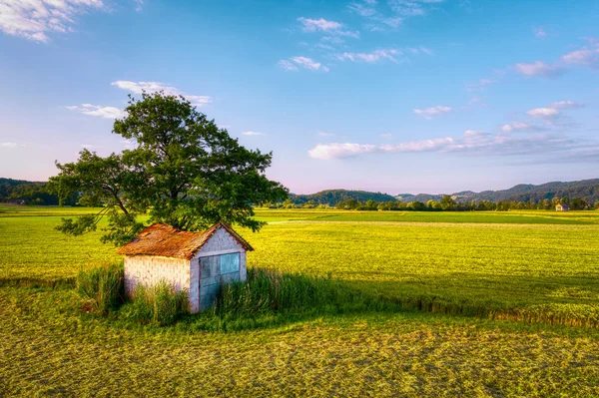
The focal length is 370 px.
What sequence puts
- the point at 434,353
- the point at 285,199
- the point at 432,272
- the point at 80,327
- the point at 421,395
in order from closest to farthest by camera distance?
the point at 421,395
the point at 434,353
the point at 80,327
the point at 285,199
the point at 432,272

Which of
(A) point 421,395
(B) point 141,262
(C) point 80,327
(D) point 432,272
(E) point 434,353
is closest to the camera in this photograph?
(A) point 421,395

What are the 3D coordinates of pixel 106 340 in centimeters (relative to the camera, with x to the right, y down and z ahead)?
(-668, 490, 1280)

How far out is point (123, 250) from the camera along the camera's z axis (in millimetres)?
17078

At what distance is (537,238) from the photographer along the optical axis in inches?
1956

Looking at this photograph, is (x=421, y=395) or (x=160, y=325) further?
(x=160, y=325)

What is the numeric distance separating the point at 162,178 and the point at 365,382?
46.8 feet

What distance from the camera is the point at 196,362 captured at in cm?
1070

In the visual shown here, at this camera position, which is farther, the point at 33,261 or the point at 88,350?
the point at 33,261

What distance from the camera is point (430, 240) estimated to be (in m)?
47.2

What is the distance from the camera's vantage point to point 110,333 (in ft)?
44.4

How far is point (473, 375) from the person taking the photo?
9891 mm

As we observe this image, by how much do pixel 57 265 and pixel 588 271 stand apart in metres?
38.3

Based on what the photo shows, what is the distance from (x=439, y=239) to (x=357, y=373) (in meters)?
41.8

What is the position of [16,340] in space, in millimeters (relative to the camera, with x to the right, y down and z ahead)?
(-9629, 4823, 12594)

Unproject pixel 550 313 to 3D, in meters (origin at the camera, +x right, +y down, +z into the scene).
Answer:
(10.59, 4.84, 15.62)

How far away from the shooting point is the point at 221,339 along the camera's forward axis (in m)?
12.8

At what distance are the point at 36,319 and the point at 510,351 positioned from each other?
17.7m

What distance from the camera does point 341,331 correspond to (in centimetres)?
1370

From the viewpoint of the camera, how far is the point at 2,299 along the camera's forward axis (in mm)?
18062

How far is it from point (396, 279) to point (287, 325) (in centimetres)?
1090

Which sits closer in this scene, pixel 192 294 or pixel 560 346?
pixel 560 346

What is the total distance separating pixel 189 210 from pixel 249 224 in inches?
149
